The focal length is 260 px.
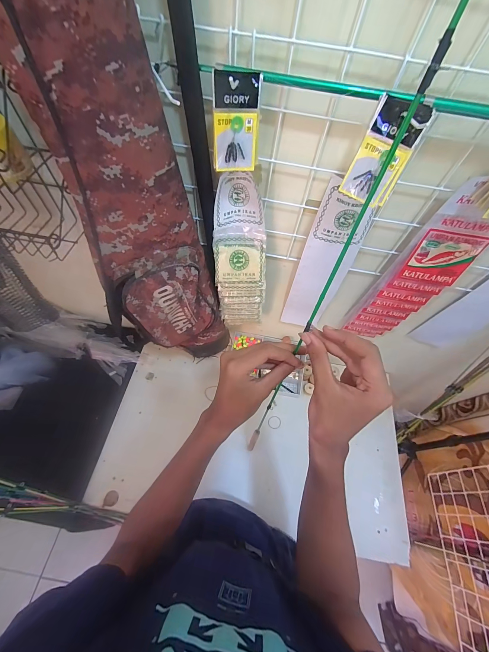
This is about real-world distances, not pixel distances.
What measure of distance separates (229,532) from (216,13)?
70.9cm

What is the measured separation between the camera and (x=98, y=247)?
38.7 cm

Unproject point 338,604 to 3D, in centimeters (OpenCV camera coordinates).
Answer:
(10.4, 30.7, 28.9)

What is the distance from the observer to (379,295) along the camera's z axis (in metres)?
0.529

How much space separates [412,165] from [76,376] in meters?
0.928

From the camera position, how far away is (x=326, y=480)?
27.6 cm

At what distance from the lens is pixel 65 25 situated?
8.65 inches

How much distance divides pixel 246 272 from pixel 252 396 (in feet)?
0.868

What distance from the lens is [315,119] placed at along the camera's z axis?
0.332m

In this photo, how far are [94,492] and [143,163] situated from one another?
0.744 metres

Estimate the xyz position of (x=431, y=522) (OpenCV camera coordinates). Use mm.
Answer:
(738, 776, 1035)

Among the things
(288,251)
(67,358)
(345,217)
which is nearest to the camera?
(345,217)

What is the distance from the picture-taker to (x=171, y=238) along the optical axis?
40.3cm

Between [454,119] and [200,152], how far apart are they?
1.009 feet

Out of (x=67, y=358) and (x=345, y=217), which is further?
(x=67, y=358)

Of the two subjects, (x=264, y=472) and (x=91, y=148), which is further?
(x=264, y=472)

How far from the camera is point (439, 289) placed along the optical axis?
1.594ft

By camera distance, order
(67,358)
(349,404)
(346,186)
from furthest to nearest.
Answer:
(67,358) → (346,186) → (349,404)

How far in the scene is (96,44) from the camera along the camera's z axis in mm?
233

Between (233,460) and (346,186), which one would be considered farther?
(233,460)

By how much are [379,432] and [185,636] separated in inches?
27.52

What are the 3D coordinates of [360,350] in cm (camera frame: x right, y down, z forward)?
(10.9, 2.3, 24.6)

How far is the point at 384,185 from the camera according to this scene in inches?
12.27
